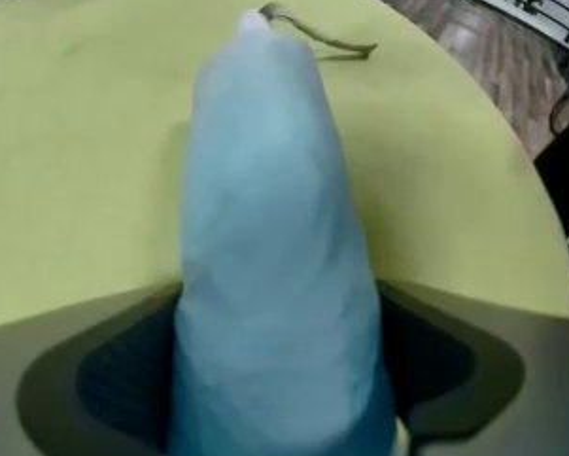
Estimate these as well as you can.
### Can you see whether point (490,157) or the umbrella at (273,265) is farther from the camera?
Point (490,157).

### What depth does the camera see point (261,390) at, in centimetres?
10.6 centimetres.

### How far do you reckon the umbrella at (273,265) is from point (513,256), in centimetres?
15.0 centimetres.

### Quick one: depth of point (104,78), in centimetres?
16.9 centimetres.

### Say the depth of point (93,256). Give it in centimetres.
12.5 centimetres.

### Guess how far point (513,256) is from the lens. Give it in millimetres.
152 millimetres.

